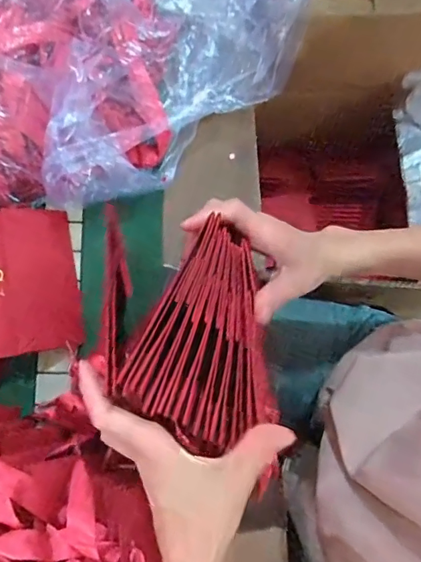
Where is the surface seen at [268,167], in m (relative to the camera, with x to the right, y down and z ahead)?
(0.100, -0.217, 0.869)

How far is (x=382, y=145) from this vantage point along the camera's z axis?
0.84 meters

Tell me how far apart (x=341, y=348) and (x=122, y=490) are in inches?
12.52

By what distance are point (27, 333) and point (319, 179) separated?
65.3 centimetres

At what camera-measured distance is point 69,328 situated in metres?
0.41

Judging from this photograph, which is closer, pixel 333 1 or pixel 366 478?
pixel 366 478

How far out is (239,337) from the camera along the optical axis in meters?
0.32

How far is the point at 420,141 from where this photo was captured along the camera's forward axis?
2.569 feet

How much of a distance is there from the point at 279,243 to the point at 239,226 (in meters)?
0.04

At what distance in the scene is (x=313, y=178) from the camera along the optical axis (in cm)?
87.5

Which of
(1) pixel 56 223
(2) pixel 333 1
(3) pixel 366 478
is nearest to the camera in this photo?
(3) pixel 366 478

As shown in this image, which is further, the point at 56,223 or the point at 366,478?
the point at 56,223

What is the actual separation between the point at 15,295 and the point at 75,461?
6.36 inches

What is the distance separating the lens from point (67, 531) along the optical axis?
310 millimetres

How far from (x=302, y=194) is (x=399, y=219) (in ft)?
0.59

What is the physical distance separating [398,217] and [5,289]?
0.73m

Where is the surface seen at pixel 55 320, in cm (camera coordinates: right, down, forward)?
(-15.3, 3.8, 41.0)

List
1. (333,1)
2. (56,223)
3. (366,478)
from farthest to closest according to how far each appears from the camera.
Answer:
(333,1), (56,223), (366,478)

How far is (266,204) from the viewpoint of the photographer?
0.88m

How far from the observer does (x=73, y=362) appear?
16.10 inches

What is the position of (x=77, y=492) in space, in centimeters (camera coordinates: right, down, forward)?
(-10.4, 16.1, 32.8)

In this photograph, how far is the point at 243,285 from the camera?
0.33 m
